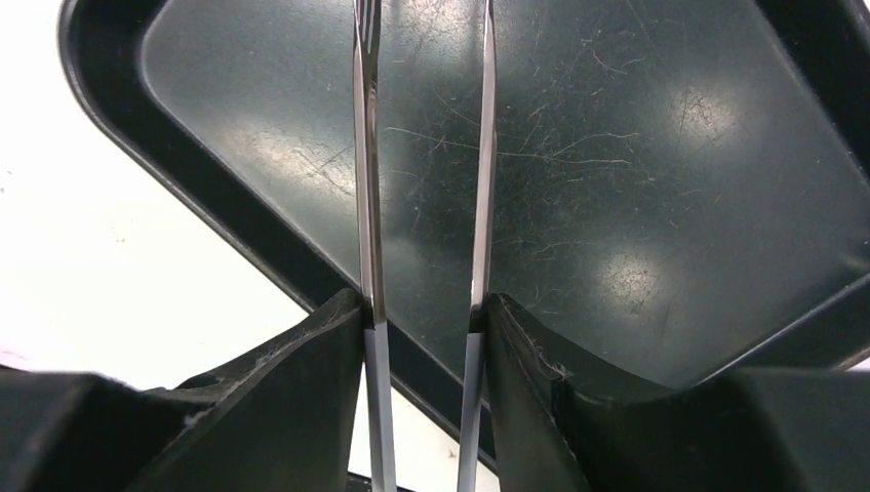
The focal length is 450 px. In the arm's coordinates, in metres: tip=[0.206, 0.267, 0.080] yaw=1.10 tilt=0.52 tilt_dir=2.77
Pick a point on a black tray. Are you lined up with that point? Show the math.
Black tray: at (680, 250)
Spot straight below the gripper: (433, 231)
Offset right in the image ≈ 0.120 m
Offset up in the image ≈ -0.009 m
Image right, in the arm's axes = (cos(yaw), sin(yaw)) = (cos(1.10), sin(1.10)) = (0.454, 0.891)
Image up, in the arm's axes = (-sin(yaw), cos(yaw)) = (-0.891, 0.454)
Move = offset right × image right + offset up × image up = 0.120 × (0.454, 0.891) + (-0.009) × (-0.891, 0.454) = (0.062, 0.103) m
Target = tip + move = (0.206, 0.267) + (0.062, 0.103) = (0.268, 0.370) m
Length of the move = √(0.062² + 0.103²) = 0.120 m
Lined up (within 0.02 m)? 0.120 ≥ 0.02, so no
